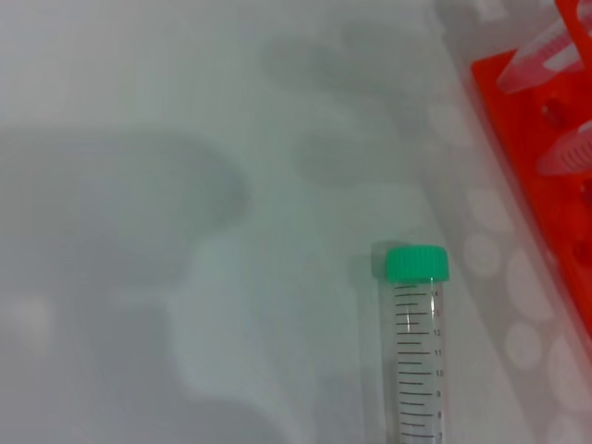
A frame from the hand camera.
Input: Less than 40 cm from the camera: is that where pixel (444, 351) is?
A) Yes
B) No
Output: A
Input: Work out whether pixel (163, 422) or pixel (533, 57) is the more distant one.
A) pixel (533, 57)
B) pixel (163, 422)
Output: A
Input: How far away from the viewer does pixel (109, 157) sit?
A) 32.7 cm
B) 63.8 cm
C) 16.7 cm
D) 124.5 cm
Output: C
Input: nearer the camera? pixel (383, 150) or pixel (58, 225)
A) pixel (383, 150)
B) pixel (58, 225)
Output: B
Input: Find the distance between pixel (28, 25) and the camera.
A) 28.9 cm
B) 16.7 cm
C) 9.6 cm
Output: B
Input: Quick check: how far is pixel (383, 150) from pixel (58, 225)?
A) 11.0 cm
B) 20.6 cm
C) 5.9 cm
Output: A
